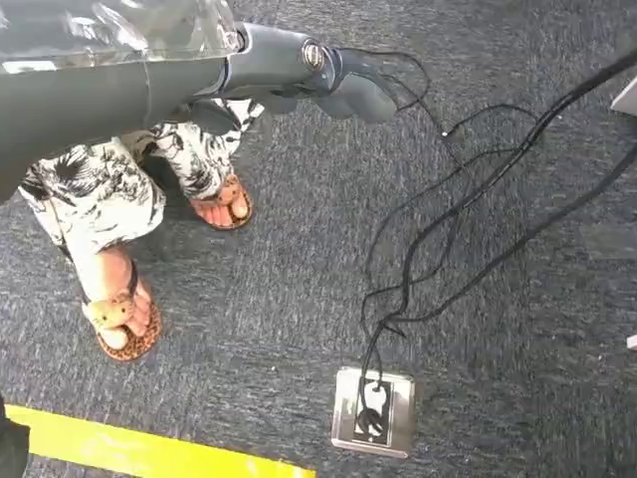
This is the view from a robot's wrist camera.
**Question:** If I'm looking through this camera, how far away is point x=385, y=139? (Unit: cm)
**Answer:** 80.3

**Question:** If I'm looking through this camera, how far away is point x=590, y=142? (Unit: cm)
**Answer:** 80.0

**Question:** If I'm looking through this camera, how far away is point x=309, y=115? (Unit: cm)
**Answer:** 82.0

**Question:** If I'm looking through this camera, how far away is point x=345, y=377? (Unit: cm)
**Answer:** 66.4

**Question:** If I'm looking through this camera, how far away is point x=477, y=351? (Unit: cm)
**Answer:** 67.9

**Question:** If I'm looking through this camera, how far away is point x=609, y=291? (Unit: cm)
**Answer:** 71.2

